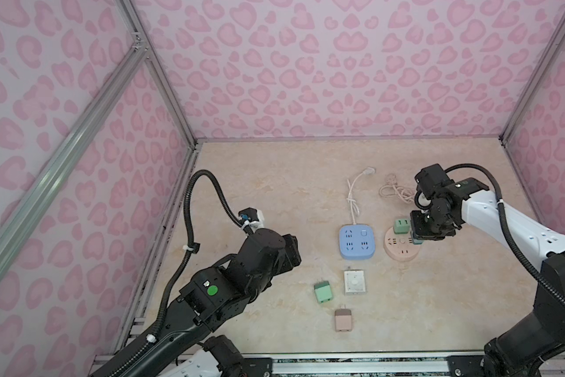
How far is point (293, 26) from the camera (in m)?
0.950
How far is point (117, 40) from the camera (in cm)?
87.0
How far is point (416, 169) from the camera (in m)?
1.142
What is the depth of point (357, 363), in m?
0.775
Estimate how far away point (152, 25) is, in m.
0.935
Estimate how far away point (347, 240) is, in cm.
93.3
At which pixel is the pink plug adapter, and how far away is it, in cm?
(342, 318), 81.8 cm
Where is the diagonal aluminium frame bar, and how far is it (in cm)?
(12, 233), 54.8 cm
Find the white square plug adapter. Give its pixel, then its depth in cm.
(354, 279), 86.7 cm
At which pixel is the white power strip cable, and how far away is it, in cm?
(370, 171), 111.2 cm
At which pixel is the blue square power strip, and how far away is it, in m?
(357, 241), 0.933 m
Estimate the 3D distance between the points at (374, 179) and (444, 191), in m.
0.471
